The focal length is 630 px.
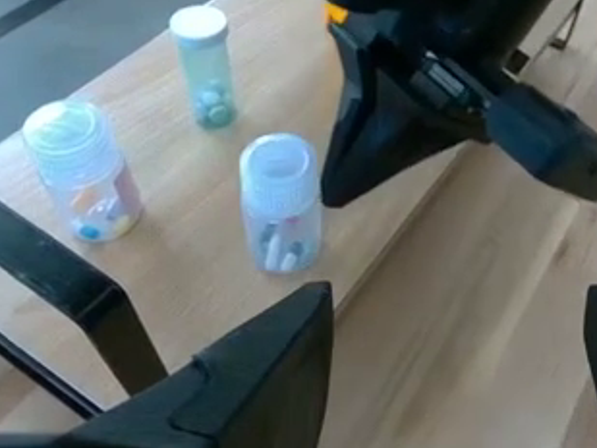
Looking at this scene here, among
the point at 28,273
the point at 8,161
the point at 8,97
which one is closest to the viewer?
the point at 28,273

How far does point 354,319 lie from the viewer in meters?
0.325

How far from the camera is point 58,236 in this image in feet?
1.016

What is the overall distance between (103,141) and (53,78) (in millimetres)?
1617

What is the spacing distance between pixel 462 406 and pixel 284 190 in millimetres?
138

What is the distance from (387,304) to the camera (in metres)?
0.329

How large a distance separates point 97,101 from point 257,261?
150mm

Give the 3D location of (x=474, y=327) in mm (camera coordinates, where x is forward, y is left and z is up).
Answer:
(317, -91, -54)

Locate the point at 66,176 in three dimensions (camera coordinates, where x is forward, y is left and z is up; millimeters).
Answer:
(275, 92, 20)

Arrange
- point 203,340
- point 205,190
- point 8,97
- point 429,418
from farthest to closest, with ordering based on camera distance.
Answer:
point 8,97
point 205,190
point 429,418
point 203,340

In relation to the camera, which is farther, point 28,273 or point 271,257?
point 271,257

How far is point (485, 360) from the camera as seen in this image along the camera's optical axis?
0.306 metres

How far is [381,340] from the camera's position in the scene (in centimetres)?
31.6

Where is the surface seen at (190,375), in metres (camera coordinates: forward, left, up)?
(0.075, 0.012, -0.017)

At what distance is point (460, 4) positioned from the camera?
0.214m

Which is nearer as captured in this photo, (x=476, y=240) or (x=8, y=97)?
(x=476, y=240)

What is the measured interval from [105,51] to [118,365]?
1811 millimetres

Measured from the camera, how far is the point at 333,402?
0.298 m

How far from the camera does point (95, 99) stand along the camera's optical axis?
0.372 meters

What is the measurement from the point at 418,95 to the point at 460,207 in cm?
13.3

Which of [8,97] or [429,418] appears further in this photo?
[8,97]

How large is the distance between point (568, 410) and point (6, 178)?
297mm

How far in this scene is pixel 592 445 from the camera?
276 mm
